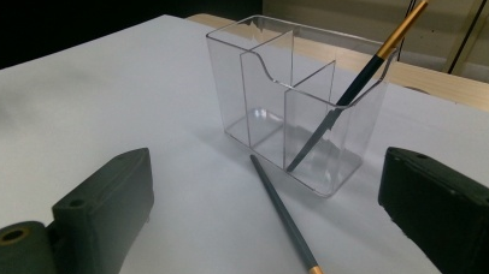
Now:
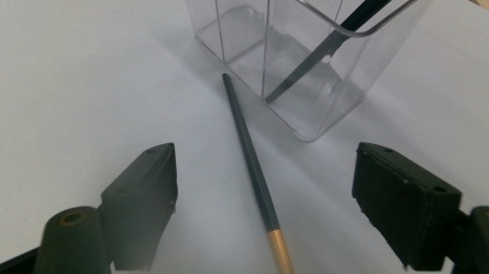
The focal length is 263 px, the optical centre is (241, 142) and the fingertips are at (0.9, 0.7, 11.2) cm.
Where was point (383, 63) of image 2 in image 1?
[367, 131]
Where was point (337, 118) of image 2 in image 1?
[345, 177]
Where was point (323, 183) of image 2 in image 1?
[346, 227]
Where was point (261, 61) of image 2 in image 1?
[281, 142]
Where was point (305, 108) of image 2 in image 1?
[318, 173]
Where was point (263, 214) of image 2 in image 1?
[301, 256]
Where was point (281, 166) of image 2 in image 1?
[308, 217]
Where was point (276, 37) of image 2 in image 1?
[290, 129]
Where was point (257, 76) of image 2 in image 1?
[278, 154]
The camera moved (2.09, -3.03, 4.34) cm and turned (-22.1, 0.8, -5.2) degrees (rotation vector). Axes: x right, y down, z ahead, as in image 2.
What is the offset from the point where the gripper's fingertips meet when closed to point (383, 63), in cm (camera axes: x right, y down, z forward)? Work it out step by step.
Match in image 1: (367, 131)
Lens distortion: small
Corrected for the turn = (367, 131) rotated by (22.1, -0.8, 5.2) degrees = (379, 36)
Disparity in y = 36 - 63 = -27 px
Pixels from centre = 36 - 142 = -106 px
Depth = (focal length * move down - pixels from centre * move ahead) / disparity = (263 * (-3.03) - (-106) * 4.34) / (-27) = (-796.89 - (-460.04)) / (-27) = -336.85 / (-27) = 12.5 cm
Right of the camera = (x - centre x) * depth / focal length = (383 - 241) * 12.5 / 263 = 6.7 cm
Down from the camera = (y - centre y) * depth / focal length = (63 - 142) * 12.5 / 263 = -3.8 cm
From the fingertips = (right, down, depth) - fingertips = (6.7, -3.8, 12.5) - (0.9, 0.7, 11.2) = (5.8, -4.5, 1.3) cm
Between the fingers? no
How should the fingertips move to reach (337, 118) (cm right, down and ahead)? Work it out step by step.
Match in image 1: (345, 177)
Lens distortion: small
Corrected for the turn = (345, 177) rotated by (22.1, -0.8, 5.2) degrees = (344, 84)
Disparity in y = 84 - 118 = -34 px
Pixels from centre = 84 - 142 = -58 px
Depth = (focal length * move down - pixels from centre * move ahead) / disparity = (263 * (-3.03) - (-58) * 4.34) / (-34) = (-796.89 - (-251.72)) / (-34) = -545.17 / (-34) = 16.0 cm
Right of the camera = (x - centre x) * depth / focal length = (337 - 241) * 16.0 / 263 = 5.8 cm
Down from the camera = (y - centre y) * depth / focal length = (118 - 142) * 16.0 / 263 = -1.5 cm
From the fingertips = (right, down, depth) - fingertips = (5.8, -1.5, 16.0) - (0.9, 0.7, 11.2) = (4.9, -2.2, 4.8) cm
Between the fingers? no
